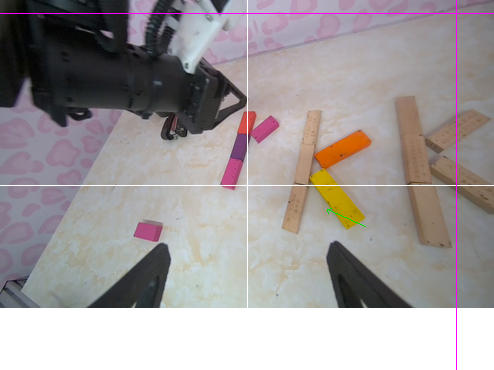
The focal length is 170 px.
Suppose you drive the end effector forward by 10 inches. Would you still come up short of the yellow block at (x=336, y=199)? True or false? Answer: False.
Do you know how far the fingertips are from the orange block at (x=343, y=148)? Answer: 10.9 inches.
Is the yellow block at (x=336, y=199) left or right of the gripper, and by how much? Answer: 5.6 inches to the right.
